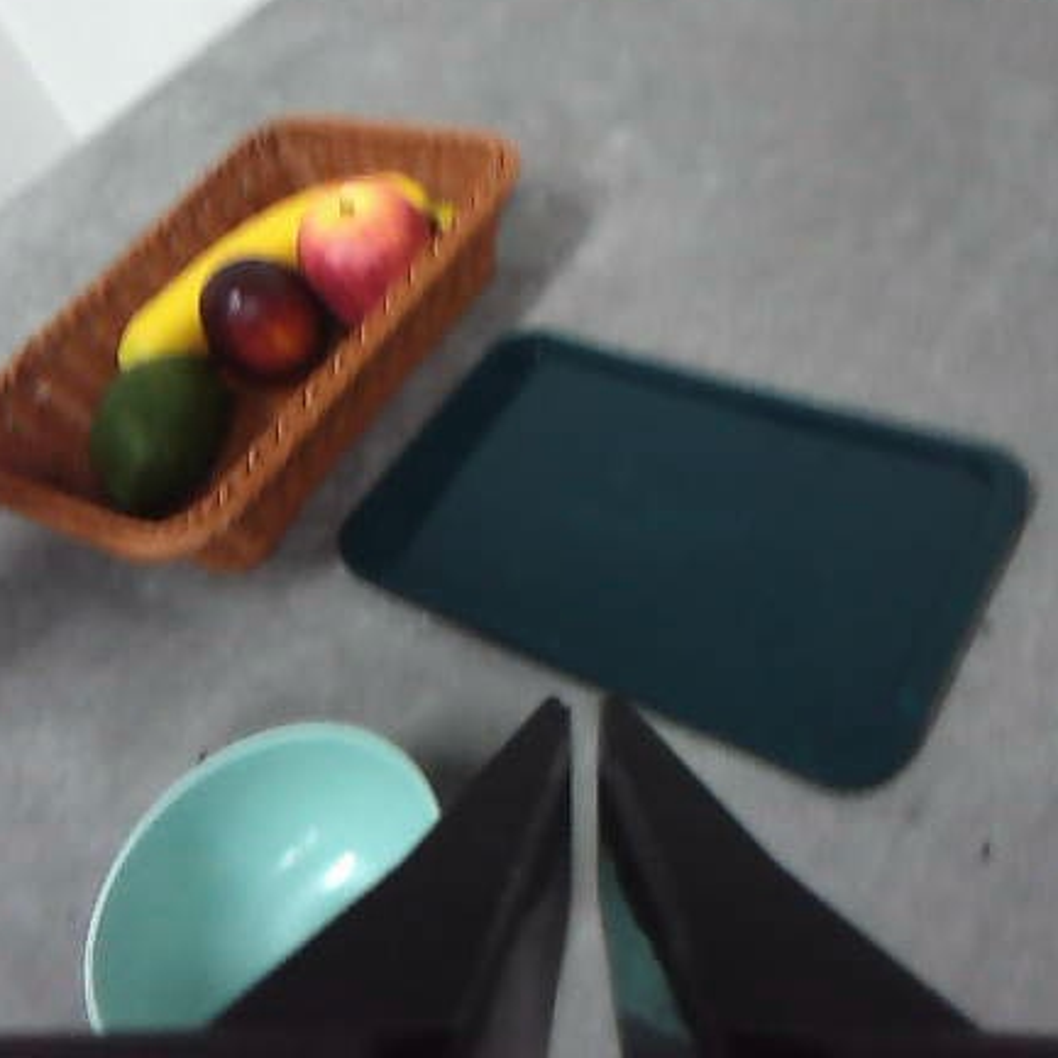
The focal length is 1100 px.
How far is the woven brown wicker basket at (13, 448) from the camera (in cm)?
57.1
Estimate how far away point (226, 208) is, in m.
0.65
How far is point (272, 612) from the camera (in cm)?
49.7
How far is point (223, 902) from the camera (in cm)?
38.3
